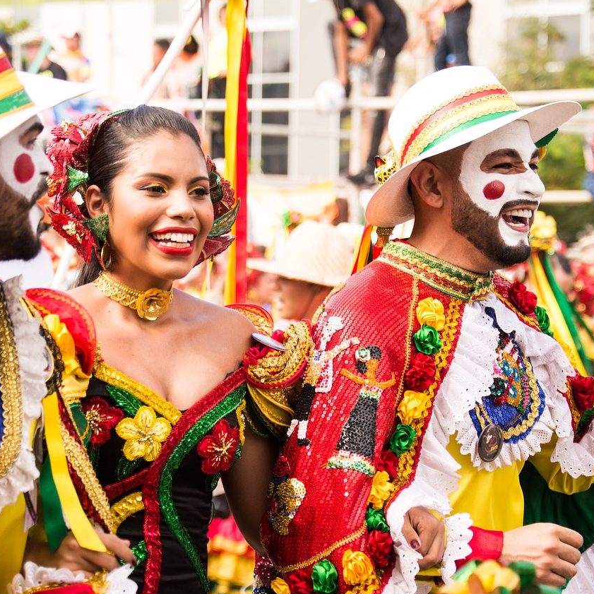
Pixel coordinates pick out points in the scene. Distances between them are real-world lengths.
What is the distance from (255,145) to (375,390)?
58.8 feet

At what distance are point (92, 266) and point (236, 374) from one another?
1.53 ft

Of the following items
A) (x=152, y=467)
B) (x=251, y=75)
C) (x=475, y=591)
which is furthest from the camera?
(x=251, y=75)

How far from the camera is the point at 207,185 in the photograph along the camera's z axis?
94.5 inches

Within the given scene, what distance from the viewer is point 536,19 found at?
21.4 meters

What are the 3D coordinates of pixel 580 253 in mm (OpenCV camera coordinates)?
(2364, -360, 8163)

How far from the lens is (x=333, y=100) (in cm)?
819

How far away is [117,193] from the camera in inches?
90.9

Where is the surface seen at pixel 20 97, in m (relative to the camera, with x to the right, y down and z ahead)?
(-0.47, -0.34, 1.68)

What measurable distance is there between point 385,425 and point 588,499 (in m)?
0.92

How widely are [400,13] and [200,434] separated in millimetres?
7998

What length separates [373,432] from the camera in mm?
2413

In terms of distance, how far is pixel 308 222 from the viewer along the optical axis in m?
4.90

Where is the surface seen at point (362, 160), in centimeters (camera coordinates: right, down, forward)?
(61, -127, 910)

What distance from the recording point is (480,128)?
8.49 ft

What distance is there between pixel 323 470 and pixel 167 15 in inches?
802

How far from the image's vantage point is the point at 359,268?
10.3 ft

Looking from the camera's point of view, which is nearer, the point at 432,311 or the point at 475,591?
the point at 475,591

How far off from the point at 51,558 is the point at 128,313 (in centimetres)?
65

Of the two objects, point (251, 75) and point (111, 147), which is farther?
point (251, 75)

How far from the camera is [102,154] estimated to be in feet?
7.74

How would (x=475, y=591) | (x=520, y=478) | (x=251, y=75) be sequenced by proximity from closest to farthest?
1. (x=475, y=591)
2. (x=520, y=478)
3. (x=251, y=75)
